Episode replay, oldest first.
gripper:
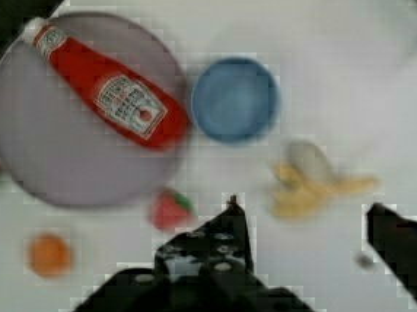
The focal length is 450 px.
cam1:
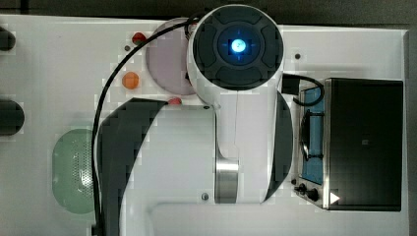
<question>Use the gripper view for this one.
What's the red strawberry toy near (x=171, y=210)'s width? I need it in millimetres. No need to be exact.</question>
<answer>approx. 51 mm</answer>
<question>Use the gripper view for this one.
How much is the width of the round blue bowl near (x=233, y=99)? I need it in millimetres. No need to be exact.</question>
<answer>approx. 107 mm</answer>
